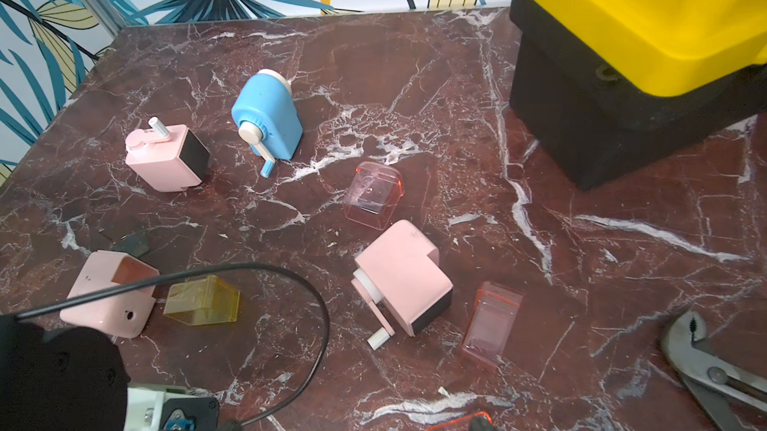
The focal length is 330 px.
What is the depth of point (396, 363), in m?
0.304
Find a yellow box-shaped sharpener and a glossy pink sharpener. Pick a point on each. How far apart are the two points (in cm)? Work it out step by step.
Yellow box-shaped sharpener: pixel (201, 301), depth: about 32.0 cm
Glossy pink sharpener: pixel (165, 152), depth: about 39.8 cm
Offset across the image: about 17.7 cm
Depth offset = 39.8 - 32.0 = 7.8 cm
Total distance = sqrt(offset across the image^2 + depth offset^2) = sqrt(17.7^2 + 7.8^2) = 19.3 cm
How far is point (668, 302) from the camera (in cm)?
27.8
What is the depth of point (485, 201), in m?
0.353
